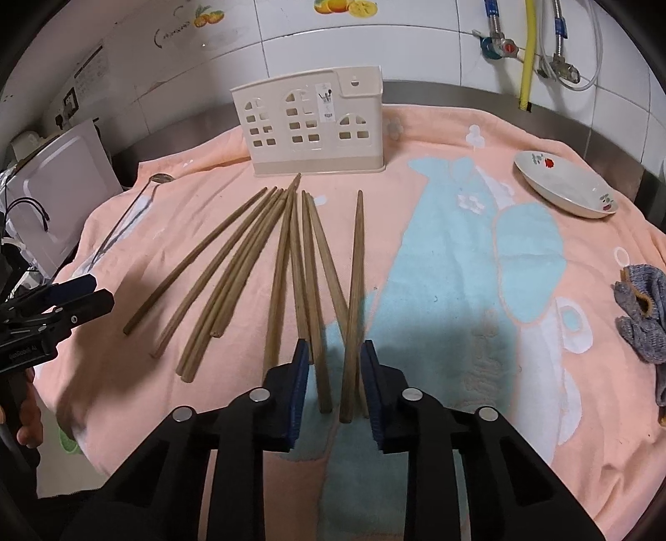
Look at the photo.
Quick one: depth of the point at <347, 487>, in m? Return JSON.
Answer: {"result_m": 0.098}
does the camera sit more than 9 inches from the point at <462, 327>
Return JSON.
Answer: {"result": false}
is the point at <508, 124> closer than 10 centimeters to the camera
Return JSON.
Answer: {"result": false}
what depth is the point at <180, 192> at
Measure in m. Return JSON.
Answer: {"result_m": 0.360}
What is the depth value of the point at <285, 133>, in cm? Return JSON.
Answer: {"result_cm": 28.6}
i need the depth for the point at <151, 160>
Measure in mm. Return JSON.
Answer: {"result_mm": 439}
